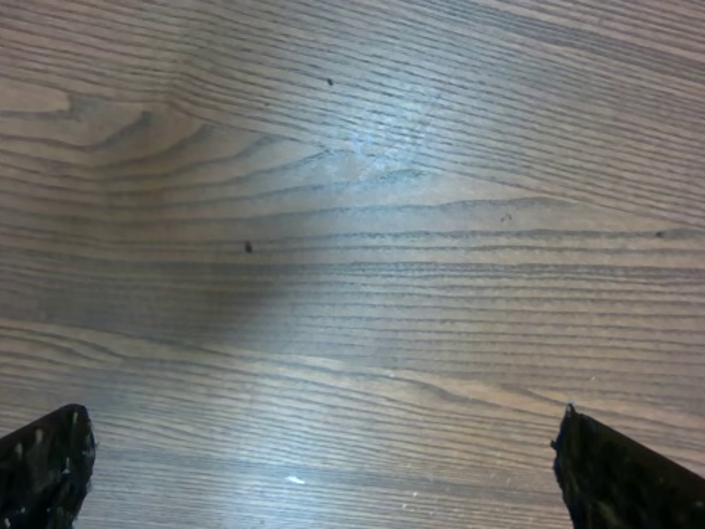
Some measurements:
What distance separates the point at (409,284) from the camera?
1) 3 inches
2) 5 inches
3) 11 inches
3
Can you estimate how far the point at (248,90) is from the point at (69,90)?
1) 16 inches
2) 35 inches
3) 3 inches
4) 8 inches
3
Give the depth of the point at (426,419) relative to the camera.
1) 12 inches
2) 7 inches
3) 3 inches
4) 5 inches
1
